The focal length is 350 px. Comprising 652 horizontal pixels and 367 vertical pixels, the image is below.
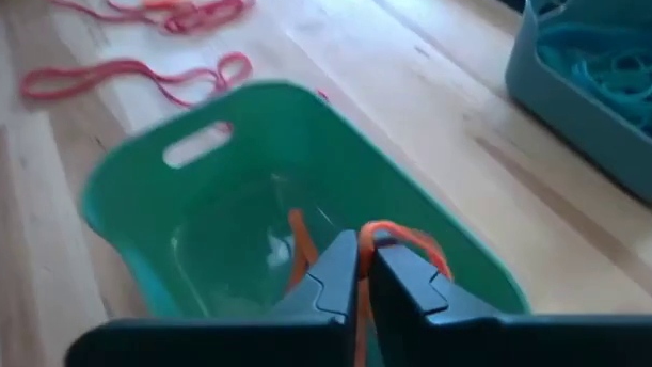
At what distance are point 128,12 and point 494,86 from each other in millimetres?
304

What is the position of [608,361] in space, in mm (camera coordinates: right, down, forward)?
(29, 18, 35)

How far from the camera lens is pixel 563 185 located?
199mm

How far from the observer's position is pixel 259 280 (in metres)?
0.168

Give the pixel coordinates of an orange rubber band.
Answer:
(398, 233)

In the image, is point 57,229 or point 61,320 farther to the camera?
point 57,229

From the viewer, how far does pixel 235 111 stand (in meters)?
0.165

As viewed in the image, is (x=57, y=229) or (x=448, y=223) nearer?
(x=448, y=223)

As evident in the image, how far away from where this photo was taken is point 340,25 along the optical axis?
287 mm

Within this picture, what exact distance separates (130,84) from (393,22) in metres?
0.210

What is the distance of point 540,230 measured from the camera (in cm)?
18.3

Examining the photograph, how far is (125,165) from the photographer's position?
14.6 centimetres

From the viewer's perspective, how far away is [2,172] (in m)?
0.207

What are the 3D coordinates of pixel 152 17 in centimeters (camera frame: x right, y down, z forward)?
(-14.6, -13.9, 29.2)

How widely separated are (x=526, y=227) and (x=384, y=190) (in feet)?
0.314

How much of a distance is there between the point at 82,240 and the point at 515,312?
202mm

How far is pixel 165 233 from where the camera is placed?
0.566 ft

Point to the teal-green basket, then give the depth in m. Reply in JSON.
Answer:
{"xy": [189, 195], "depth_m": 0.176}

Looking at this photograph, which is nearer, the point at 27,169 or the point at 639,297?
the point at 639,297
